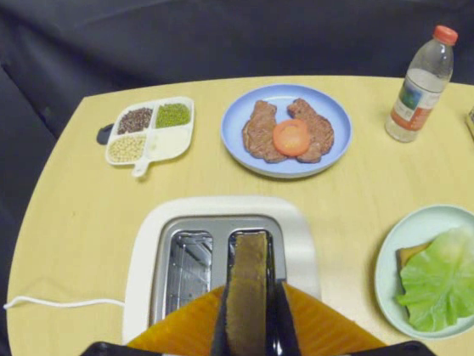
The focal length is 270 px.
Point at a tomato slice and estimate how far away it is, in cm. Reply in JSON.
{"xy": [290, 136], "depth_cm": 40.7}
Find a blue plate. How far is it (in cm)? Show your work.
Location: (237, 112)
Edge pixels: (221, 130), (352, 130)
Apparent span = 352 - 221 = 131 px
Real span ~ 21.1 cm
Depth = focal length * real span / apparent span = 270 * 21.1 / 131 = 43.5 cm
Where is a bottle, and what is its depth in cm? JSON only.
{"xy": [420, 85], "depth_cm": 32.3}
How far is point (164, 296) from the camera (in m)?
0.141
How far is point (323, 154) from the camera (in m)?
0.402
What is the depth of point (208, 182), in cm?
39.8
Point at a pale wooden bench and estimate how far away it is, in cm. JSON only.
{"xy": [88, 214], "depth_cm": 37.1}
